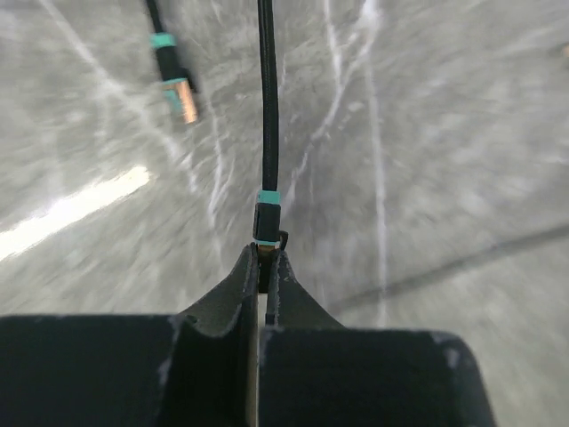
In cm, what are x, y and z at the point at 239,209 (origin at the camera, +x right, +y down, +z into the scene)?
(-2.5, -0.4, 20.4)

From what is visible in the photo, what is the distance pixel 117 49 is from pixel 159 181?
0.071 meters

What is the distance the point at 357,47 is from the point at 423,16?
48 millimetres

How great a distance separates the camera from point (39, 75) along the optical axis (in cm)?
17.2

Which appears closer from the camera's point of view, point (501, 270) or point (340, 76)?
point (340, 76)

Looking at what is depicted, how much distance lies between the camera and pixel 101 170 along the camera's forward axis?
184 millimetres

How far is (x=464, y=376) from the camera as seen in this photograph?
3.1cm

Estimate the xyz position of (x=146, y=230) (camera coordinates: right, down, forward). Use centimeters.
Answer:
(-7.6, 0.8, 19.4)

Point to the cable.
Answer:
[268,107]

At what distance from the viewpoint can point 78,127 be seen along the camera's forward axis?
0.179 m

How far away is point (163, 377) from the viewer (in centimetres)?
3.4

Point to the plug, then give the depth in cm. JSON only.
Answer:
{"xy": [267, 232], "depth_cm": 14.3}

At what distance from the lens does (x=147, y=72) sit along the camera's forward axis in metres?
0.183

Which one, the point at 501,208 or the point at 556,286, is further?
the point at 556,286

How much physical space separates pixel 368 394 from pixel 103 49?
8.04 inches

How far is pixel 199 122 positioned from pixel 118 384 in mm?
178

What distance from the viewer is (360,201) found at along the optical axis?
22.0cm

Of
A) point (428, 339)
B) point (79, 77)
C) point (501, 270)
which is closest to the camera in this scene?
point (428, 339)

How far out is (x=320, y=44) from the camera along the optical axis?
20.1 cm

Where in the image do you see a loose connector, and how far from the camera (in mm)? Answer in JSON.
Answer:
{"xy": [176, 89], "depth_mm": 180}
